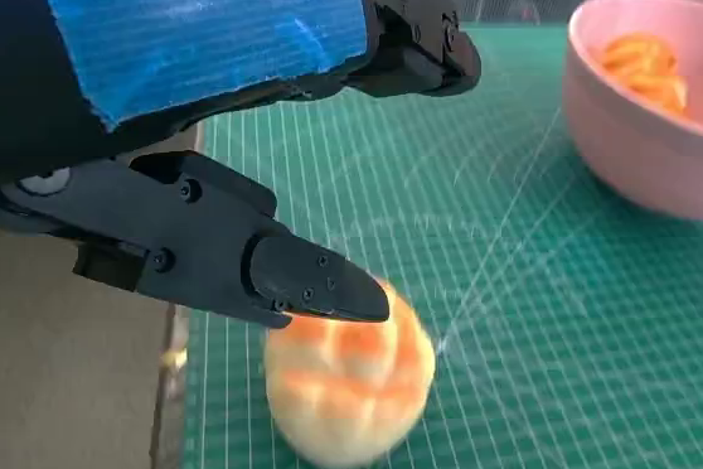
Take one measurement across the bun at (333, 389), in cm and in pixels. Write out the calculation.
True span ≈ 6.8 cm
Edges: (272, 417), (432, 346)
Span in the image = √((432 − 272)² + (417 − 346)²) = 175 px
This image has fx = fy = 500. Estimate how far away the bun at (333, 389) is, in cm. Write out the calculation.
Distance from the camera = focal length × true span ÷ span in the image = 500 × 6.8 ÷ 175 = 19.4 cm
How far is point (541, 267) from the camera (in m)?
0.29
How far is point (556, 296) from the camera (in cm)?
28.1
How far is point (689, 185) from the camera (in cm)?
25.8
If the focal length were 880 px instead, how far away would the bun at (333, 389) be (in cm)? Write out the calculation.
Distance from the camera = focal length × true span ÷ span in the image = 880 × 6.8 ÷ 175 = 34.2 cm
